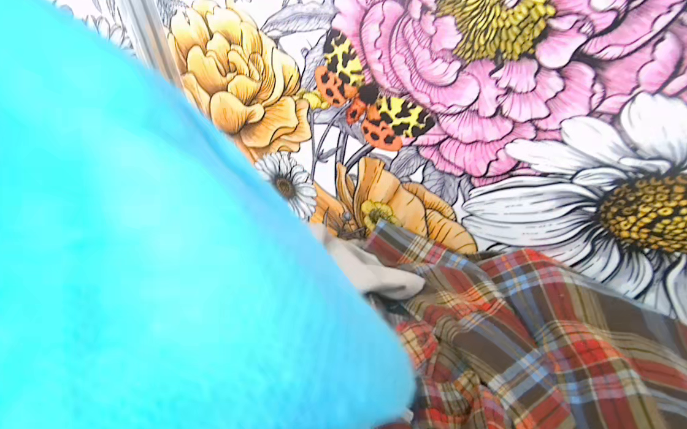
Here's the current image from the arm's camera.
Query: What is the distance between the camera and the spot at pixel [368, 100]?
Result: ~0.506 m
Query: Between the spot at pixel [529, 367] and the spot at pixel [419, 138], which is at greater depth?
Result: The spot at pixel [419, 138]
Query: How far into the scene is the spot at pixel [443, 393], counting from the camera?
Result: ~0.387 m
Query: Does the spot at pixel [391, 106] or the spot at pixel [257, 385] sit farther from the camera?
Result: The spot at pixel [391, 106]
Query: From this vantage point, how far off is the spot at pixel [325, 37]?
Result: ~0.484 m
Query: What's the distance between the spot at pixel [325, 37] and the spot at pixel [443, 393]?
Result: ~0.364 m
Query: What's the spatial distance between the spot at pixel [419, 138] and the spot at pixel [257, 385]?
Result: ~0.455 m
